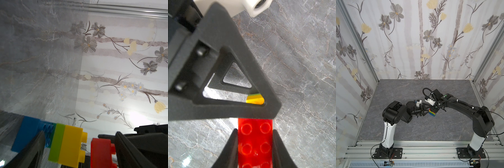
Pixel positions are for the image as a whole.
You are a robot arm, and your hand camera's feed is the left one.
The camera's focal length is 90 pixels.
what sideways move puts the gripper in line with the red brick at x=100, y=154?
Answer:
My estimate is 2.3 cm right.
